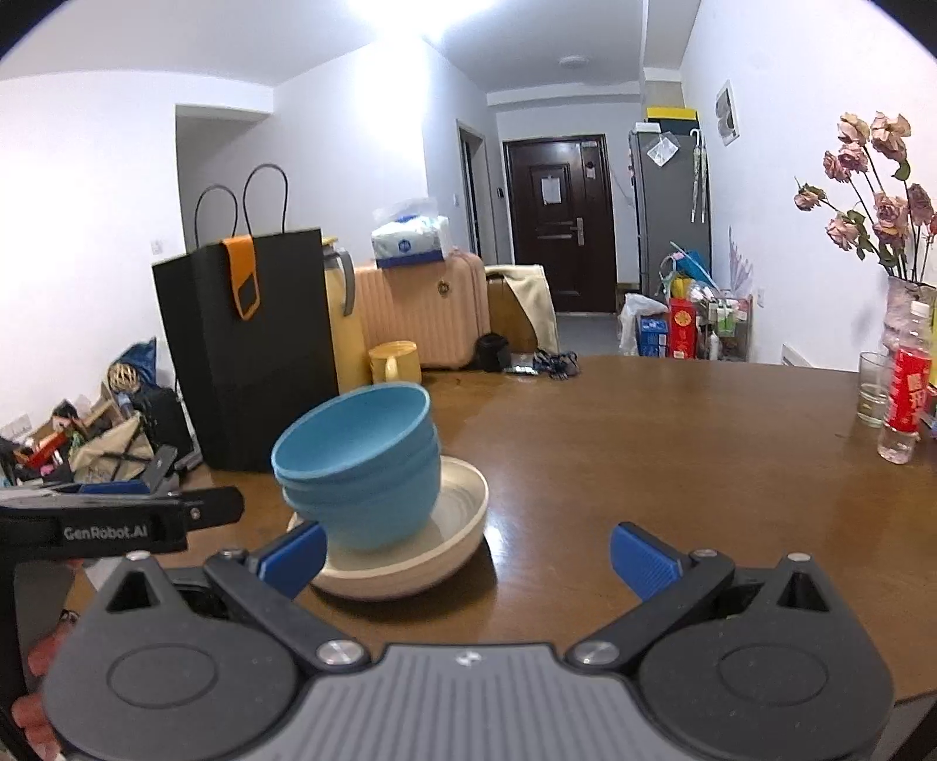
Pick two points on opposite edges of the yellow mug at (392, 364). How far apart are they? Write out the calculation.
Actual span ≈ 9.3 cm
Opposite edges: (371, 368), (419, 360)
Apparent span = √((419 − 371)² + (368 − 360)²) = 49 px
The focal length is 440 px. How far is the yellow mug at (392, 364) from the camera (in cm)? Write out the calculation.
Depth = focal length × actual span ÷ apparent span = 440 × 9.3 ÷ 49 = 83.5 cm
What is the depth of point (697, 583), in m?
0.07
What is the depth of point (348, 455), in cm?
43.4
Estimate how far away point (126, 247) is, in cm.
189.7
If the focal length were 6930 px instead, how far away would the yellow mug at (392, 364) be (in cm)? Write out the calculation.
Depth = focal length × actual span ÷ apparent span = 6930 × 9.3 ÷ 49 = 1315.3 cm
